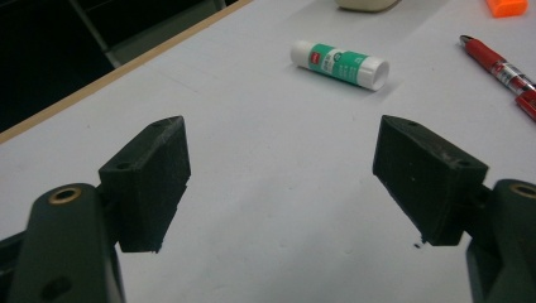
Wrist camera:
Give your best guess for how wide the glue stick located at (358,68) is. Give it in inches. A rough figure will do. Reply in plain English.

A gripper closing on the glue stick located at (358,68) needs an opening of about 1 inch.

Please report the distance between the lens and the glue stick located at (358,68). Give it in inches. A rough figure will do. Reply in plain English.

From the viewpoint of this photo, the glue stick located at (358,68) is 9 inches away.

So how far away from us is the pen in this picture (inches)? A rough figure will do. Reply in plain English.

Looking through the camera, the pen is about 8 inches away.

